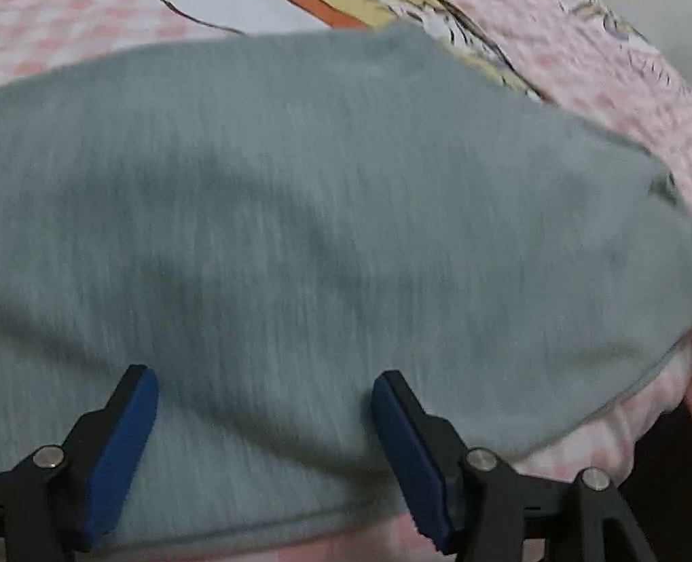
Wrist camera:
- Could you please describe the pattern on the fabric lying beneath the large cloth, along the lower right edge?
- It has a pink and white checked pattern.
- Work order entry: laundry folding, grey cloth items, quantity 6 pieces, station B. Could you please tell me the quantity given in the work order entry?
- 6 pieces
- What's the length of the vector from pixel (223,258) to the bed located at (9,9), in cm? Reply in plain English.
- Around 28.4 cm, point to point.
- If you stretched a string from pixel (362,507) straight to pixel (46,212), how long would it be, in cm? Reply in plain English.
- Looks like 12.9 cm.
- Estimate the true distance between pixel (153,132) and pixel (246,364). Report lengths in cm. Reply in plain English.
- Close to 8.1 cm.
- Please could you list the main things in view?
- Grey cloth, patterned bedding, gripper jaws
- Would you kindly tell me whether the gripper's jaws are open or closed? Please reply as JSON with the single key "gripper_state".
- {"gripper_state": "open"}
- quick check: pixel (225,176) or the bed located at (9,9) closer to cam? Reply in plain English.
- Pixel (225,176) is in front.
